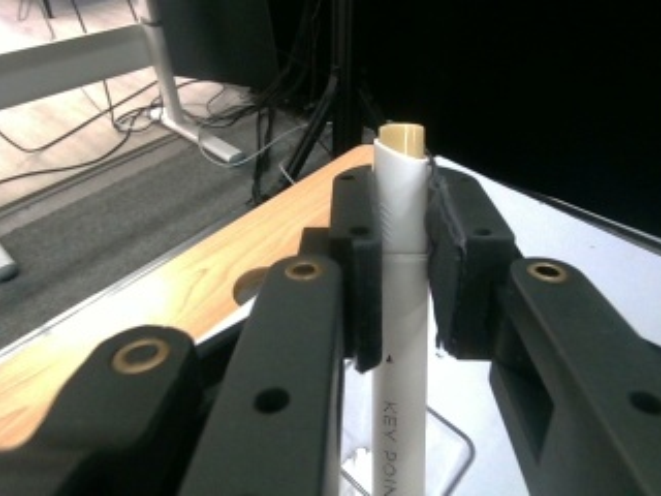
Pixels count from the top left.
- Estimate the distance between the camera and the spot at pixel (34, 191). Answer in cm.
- About 147 cm from the camera.
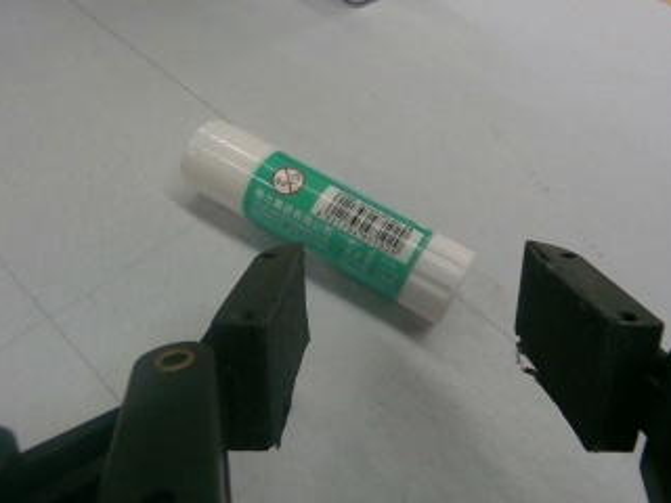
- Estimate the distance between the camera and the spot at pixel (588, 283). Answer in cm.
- About 8 cm from the camera.
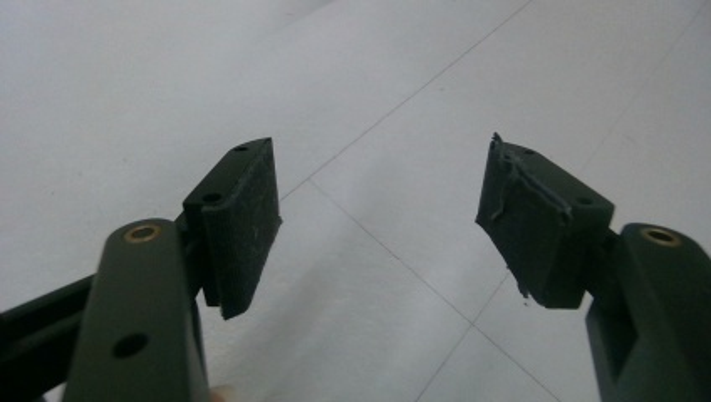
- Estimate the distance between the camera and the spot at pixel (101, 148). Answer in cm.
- About 17 cm from the camera.
